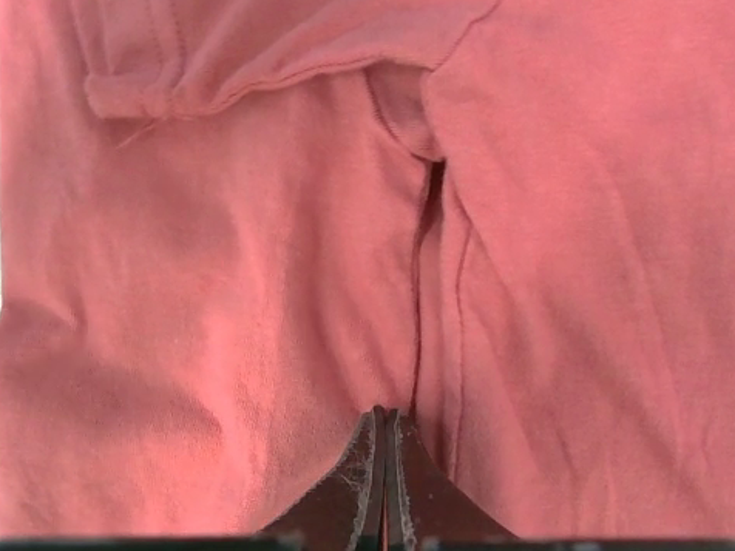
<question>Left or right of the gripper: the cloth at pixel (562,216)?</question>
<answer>right</answer>
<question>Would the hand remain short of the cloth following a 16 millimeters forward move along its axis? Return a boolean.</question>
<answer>true</answer>
